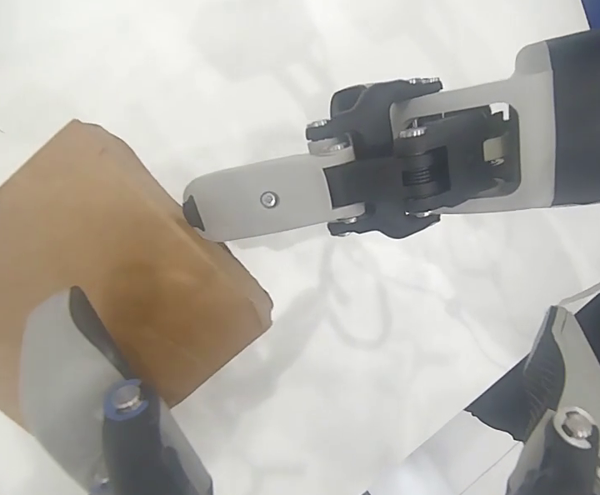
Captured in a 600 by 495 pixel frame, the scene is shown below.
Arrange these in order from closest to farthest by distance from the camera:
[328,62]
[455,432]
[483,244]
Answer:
[328,62]
[483,244]
[455,432]

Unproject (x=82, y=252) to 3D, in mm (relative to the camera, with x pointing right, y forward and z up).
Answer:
(-62, 123, -2)

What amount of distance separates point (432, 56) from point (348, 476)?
0.971ft

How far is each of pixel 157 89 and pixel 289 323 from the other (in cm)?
14.6

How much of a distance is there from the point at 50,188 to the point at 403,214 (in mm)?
102

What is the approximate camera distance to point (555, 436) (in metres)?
0.070

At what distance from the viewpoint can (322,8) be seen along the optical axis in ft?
0.860

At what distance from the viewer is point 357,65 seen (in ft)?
0.876

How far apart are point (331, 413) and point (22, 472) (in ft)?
0.533

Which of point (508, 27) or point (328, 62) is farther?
point (508, 27)

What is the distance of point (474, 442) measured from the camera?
1.078m

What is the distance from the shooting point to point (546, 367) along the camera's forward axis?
97 mm

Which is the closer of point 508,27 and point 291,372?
point 291,372

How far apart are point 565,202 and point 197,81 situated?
19.6cm

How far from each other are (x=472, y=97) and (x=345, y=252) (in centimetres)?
15.0

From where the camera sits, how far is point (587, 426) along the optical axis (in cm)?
7.1

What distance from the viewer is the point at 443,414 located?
27.1 centimetres

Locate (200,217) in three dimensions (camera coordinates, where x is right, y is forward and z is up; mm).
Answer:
(-31, 134, 9)

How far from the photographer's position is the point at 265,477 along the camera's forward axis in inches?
8.98

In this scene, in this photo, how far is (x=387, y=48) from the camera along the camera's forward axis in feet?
0.903

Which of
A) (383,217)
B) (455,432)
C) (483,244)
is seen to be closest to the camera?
(383,217)

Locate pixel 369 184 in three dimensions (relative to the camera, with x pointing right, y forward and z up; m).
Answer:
(0.020, 0.117, 0.018)

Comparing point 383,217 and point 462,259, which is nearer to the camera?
point 383,217
